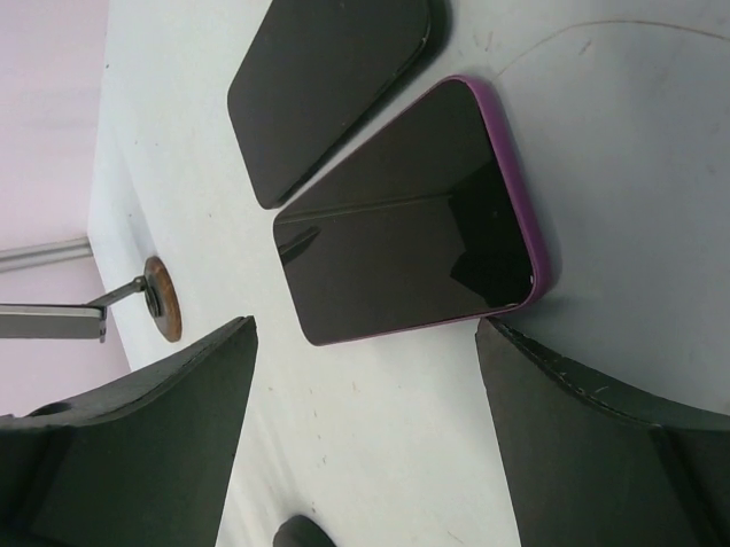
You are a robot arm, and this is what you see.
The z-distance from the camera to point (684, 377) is 105 millimeters.
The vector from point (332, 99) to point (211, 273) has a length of 212 millimeters.
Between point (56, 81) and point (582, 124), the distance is 522 millimeters.
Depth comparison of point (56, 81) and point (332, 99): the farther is point (56, 81).
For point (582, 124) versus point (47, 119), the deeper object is point (47, 119).
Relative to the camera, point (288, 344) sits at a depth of 269 millimeters.
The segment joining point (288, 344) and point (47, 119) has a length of 435 millimeters.
